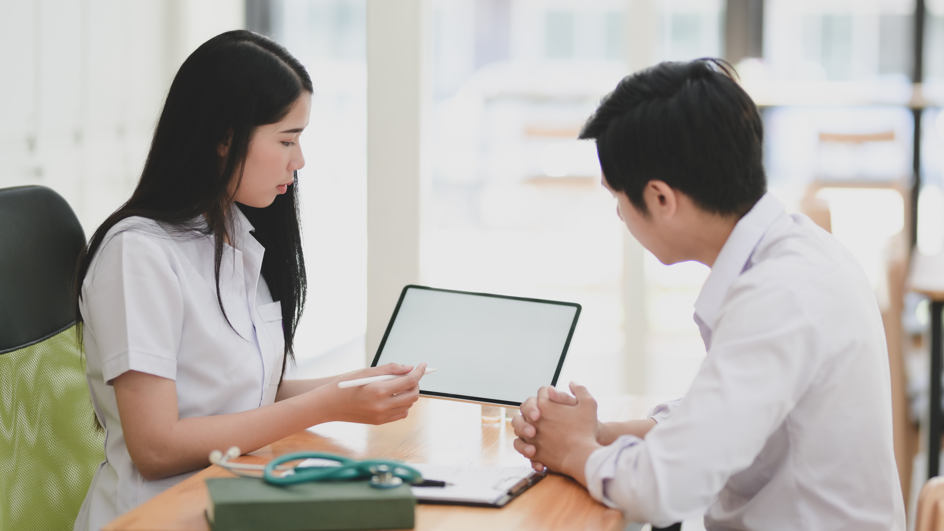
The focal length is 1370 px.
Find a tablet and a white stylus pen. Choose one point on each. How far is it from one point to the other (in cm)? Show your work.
Tablet: pixel (479, 343), depth ≈ 203.2 cm
White stylus pen: pixel (379, 378), depth ≈ 188.2 cm
Gap in the image plane ≈ 13.7 cm
Depth gap = 203.2 - 188.2 = 15.0 cm
Straight-line distance = √(gap in the image plane² + depth gap²) = √(13.7² + 15.0²) = 20.3 cm
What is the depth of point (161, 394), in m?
1.803
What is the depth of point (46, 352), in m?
2.042
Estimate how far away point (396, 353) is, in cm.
206.1
